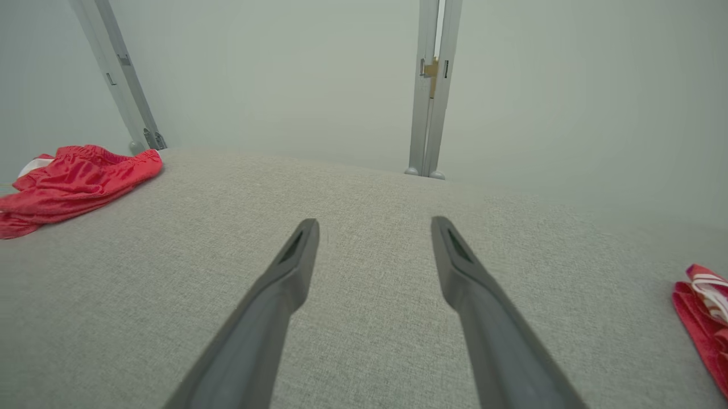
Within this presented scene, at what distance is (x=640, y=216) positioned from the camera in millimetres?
352

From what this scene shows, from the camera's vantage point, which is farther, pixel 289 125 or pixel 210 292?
pixel 289 125

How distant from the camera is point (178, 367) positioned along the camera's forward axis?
0.657 feet

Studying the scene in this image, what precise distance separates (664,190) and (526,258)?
0.546 m

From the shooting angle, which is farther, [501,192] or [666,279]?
[501,192]

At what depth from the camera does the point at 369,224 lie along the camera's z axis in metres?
0.324

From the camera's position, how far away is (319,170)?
0.461 meters

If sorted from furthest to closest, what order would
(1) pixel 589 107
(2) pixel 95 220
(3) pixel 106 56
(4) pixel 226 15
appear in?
(3) pixel 106 56 → (4) pixel 226 15 → (1) pixel 589 107 → (2) pixel 95 220

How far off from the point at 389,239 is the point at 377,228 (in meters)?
0.024

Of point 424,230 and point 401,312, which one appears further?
point 424,230

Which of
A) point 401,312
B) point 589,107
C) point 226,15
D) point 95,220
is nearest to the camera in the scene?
point 401,312

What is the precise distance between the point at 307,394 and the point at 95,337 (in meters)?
0.189

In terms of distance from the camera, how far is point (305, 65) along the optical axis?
0.708m

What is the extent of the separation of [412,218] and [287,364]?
0.202 m

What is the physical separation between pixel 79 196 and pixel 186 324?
27.7 centimetres

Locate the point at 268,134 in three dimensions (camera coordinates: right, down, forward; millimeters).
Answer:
(-293, -213, 861)

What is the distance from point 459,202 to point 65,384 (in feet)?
1.355

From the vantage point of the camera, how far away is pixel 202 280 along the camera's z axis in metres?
0.261

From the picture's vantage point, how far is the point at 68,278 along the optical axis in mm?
271

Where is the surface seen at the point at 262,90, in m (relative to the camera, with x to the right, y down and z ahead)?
(-0.285, -0.321, 0.789)

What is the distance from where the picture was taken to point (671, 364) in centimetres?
18.9

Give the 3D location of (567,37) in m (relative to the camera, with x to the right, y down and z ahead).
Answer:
(0.375, -0.306, 0.496)

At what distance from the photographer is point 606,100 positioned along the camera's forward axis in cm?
52.0
